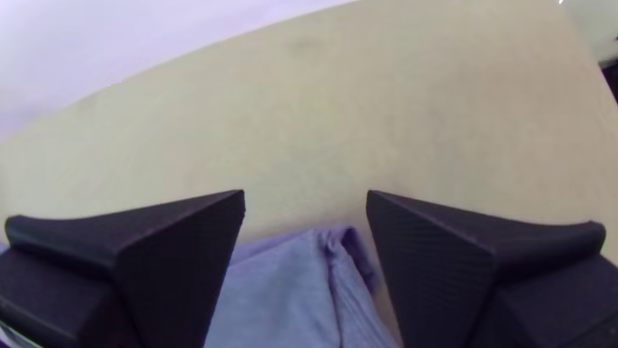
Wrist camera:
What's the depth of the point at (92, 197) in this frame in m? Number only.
0.302

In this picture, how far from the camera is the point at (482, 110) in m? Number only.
0.238

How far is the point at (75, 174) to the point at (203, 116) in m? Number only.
0.204

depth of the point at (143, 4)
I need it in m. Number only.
0.349

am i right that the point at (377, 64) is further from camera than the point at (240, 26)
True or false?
False.

